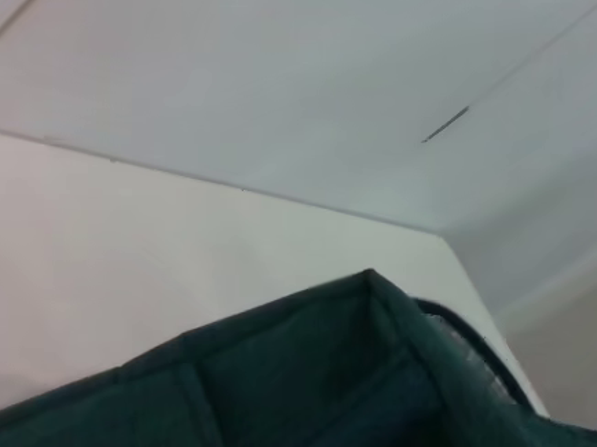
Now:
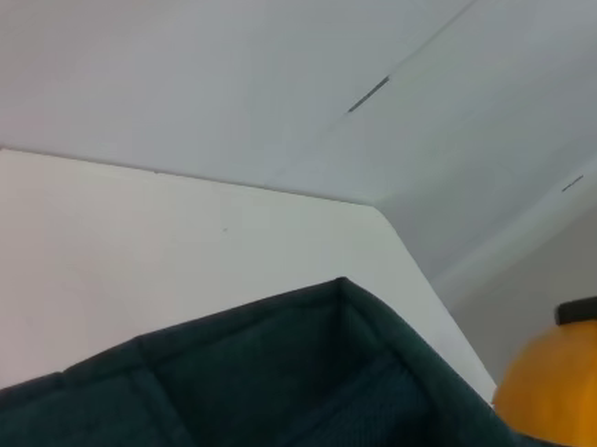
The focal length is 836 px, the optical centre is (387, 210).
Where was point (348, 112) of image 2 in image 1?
[423, 141]
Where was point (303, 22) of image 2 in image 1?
[388, 54]
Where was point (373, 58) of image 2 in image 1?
[451, 90]
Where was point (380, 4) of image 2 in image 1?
[461, 40]
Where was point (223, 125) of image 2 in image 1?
[306, 149]
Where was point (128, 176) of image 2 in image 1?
[217, 192]
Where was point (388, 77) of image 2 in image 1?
[464, 109]
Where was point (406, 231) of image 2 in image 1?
[470, 262]
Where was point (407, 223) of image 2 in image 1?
[471, 253]
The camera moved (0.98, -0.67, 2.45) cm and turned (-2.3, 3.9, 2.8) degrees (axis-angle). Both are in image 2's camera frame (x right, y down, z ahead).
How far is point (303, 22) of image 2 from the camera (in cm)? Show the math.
Same point in image 1: (388, 54)
Lens distortion: small
Corrected for the turn = (388, 54) rotated by (2.3, -3.9, -2.8) degrees = (322, 20)
Shift in x = 322 - 303 = 19 px
Pixels from centre = 322 - 387 = -65 px
Depth = (focal length * move right - pixels from centre * move ahead) / shift = (836 * 0.98 - (-65) * 2.45) / 19 = (819.28 - (-159.25)) / 19 = 978.53 / 19 = 51.5 cm
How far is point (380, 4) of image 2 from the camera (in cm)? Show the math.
Same point in image 1: (461, 40)
Lens distortion: small
Corrected for the turn = (461, 40) rotated by (2.3, -3.9, -2.8) degrees = (395, 3)
Shift in x = 395 - 380 = 15 px
Pixels from centre = 395 - 387 = 8 px
Depth = (focal length * move right - pixels from centre * move ahead) / shift = (836 * 0.98 - 8 * 2.45) / 15 = (819.28 - 19.6) / 15 = 799.68 / 15 = 53.3 cm
